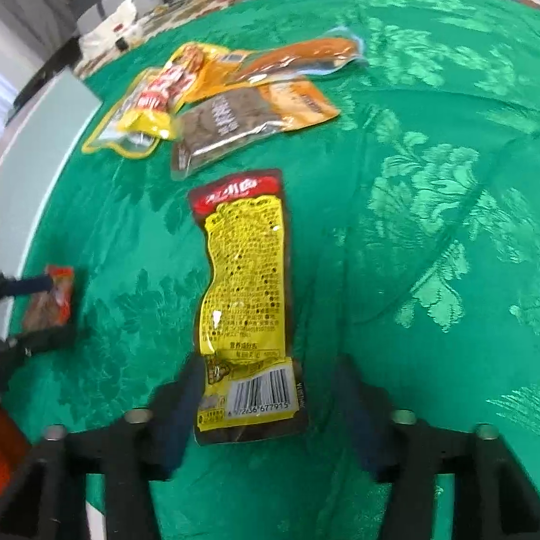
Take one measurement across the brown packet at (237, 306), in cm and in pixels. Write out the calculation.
Real size ≈ 5.0 cm
Endpoints: (197, 311), (290, 301)
Apparent size = √((290 − 197)² + (311 − 301)²) = 94 px
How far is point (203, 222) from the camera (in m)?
0.180
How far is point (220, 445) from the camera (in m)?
0.138
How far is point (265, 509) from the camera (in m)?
0.119
